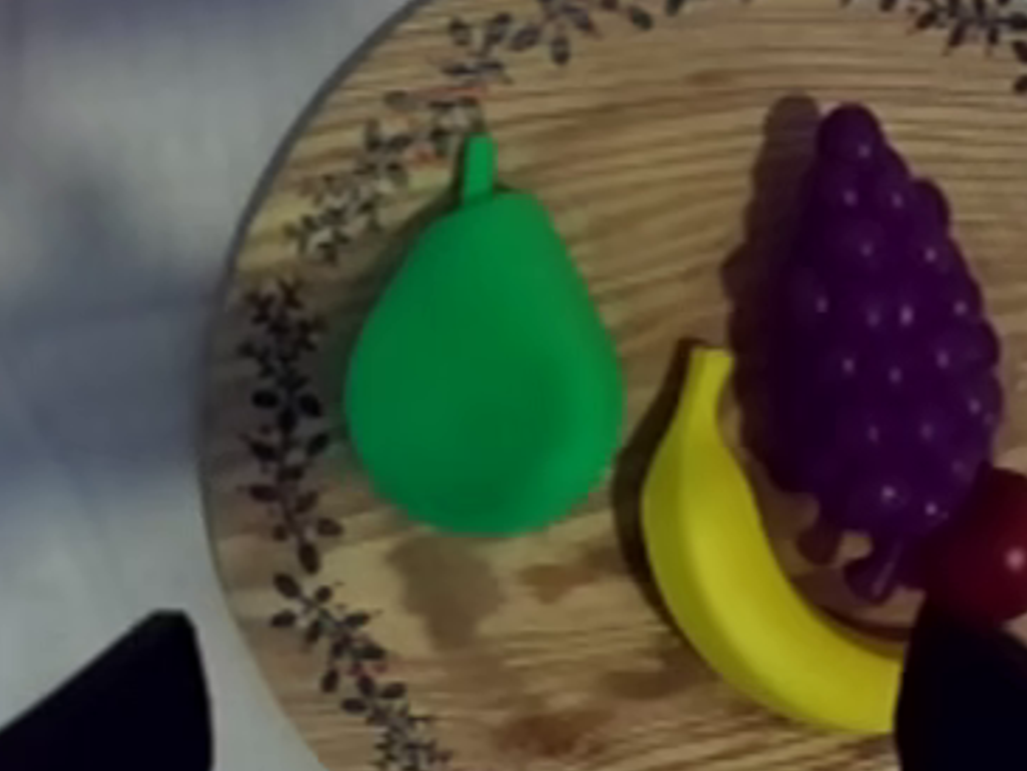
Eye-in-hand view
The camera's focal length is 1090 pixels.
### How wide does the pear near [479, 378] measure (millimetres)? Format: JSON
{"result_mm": 69}

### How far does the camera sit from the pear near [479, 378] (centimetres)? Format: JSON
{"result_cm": 26.1}

